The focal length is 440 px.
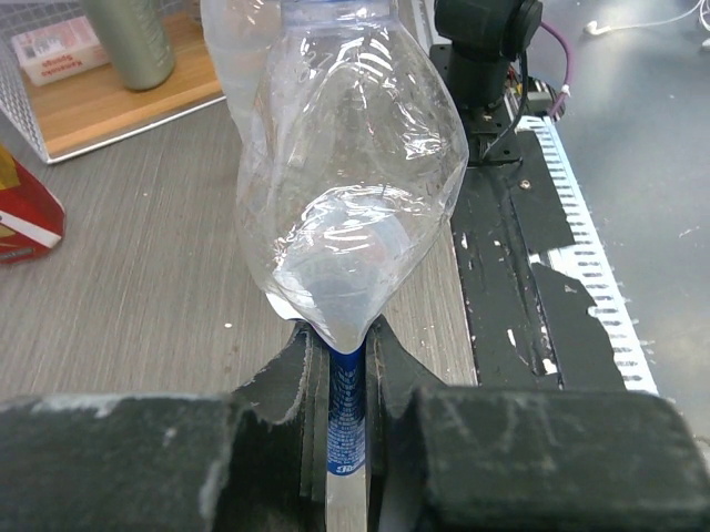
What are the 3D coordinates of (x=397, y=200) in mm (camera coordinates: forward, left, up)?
(101, -10, 16)

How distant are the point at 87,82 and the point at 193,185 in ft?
0.703

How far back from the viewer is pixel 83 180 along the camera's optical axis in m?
0.433

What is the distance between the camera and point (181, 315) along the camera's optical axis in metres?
0.352

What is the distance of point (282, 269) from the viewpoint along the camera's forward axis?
10.1cm

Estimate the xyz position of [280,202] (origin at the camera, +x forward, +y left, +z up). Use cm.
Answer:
(9.8, 1.7, 1.5)

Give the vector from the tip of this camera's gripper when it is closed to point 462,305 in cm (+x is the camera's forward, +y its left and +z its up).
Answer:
(20.3, -8.9, -1.2)

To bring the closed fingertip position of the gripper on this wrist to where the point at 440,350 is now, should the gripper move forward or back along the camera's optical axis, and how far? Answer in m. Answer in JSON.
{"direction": "forward", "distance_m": 0.182}

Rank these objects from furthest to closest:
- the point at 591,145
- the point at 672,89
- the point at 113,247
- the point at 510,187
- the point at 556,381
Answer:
the point at 672,89 → the point at 591,145 → the point at 510,187 → the point at 113,247 → the point at 556,381

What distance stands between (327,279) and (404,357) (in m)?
0.025

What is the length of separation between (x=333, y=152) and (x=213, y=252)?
312 millimetres

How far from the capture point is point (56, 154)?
44.0 cm

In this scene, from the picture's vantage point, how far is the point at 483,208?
404 mm

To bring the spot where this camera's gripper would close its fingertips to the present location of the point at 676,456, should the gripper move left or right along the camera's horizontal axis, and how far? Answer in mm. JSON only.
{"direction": "right", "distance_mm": 27}

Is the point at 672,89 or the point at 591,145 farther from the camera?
the point at 672,89

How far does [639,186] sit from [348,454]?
0.417 metres

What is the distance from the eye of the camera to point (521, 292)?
35.7 centimetres

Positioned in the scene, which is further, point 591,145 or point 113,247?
point 591,145

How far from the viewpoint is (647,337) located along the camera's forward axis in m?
0.332

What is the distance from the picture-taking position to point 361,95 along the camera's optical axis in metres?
0.095

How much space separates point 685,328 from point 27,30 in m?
0.805

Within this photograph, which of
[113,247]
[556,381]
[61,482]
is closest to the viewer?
[61,482]

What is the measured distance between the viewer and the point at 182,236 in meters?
0.393

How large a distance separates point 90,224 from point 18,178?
6.9 centimetres

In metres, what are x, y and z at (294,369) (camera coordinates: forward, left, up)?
(0.093, 0.013, -0.021)

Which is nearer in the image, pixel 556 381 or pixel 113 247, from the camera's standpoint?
pixel 556 381

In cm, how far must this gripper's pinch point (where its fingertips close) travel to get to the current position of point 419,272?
22.8
